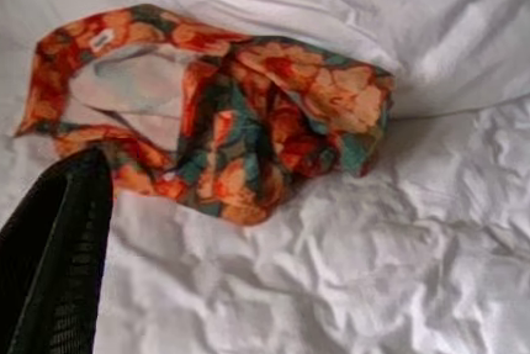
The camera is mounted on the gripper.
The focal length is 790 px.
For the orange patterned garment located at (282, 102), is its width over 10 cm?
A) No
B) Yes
B) Yes

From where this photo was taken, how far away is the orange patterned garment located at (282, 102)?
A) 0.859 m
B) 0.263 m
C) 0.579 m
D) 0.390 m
A) 0.859 m

